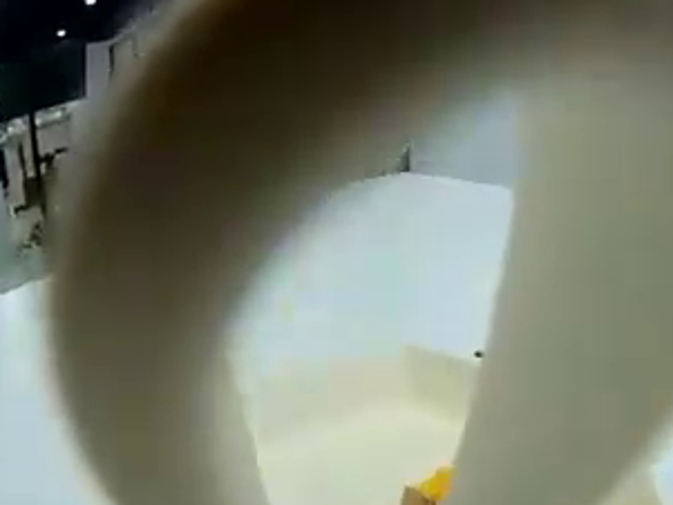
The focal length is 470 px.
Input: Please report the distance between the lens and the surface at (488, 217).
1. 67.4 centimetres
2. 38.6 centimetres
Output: 1.
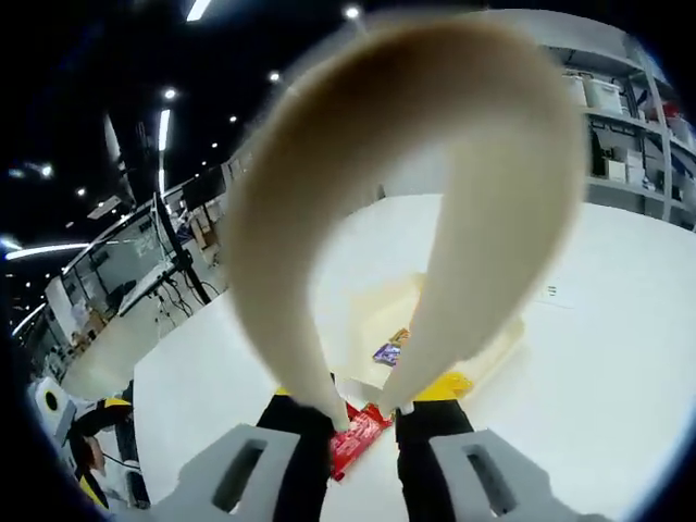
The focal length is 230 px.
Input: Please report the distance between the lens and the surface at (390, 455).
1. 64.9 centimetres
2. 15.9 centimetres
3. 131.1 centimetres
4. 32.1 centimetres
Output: 2.
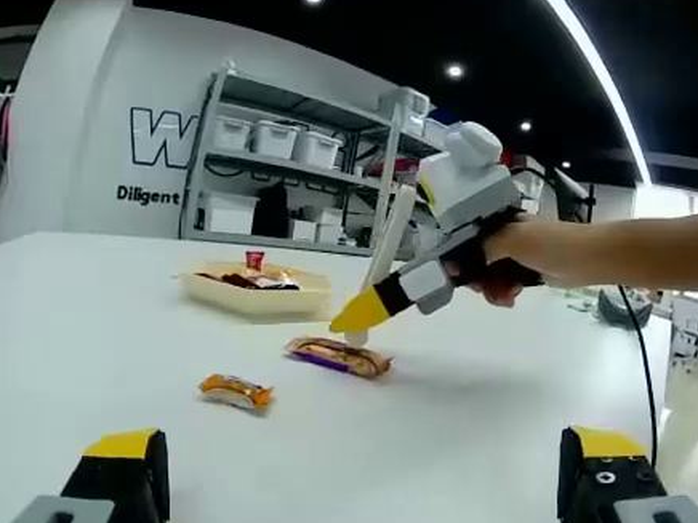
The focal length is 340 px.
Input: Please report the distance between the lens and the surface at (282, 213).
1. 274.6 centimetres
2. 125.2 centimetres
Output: 1.
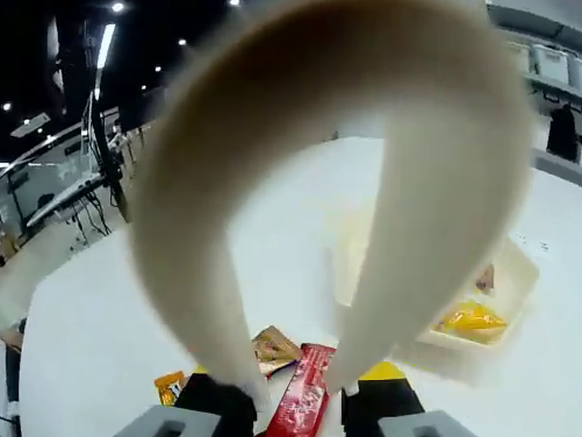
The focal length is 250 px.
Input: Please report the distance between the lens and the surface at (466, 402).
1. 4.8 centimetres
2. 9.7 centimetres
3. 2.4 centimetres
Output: 2.
